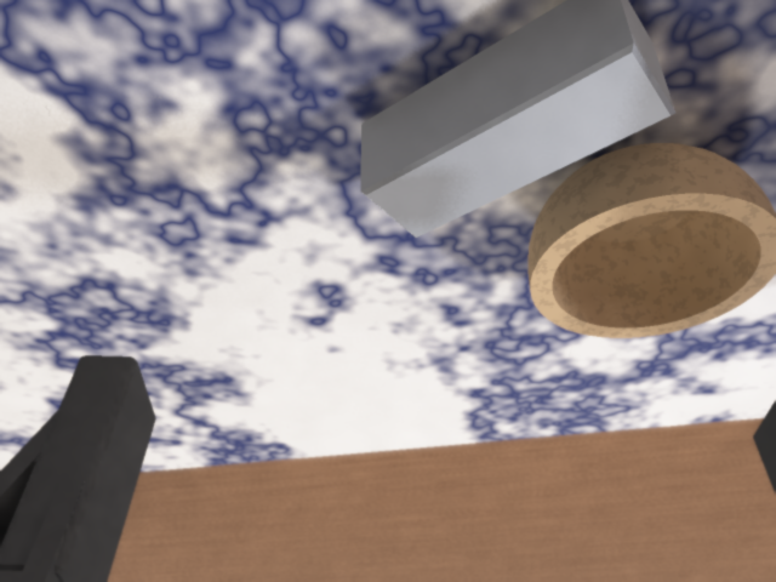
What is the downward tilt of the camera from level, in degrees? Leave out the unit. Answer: 35
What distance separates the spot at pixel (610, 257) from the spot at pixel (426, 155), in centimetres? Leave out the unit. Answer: 7.1
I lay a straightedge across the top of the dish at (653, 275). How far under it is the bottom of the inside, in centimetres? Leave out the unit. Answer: 2.0
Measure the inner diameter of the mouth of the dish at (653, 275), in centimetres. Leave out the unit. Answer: 4.3
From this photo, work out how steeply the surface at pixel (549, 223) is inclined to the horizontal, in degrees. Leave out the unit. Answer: 85
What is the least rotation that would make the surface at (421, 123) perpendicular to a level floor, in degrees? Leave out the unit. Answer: 0
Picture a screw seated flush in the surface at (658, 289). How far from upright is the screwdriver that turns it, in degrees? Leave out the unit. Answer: 77
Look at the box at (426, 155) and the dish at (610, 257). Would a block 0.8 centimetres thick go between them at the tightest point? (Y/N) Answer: Y
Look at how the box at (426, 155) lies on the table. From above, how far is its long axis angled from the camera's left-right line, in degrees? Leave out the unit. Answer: 38
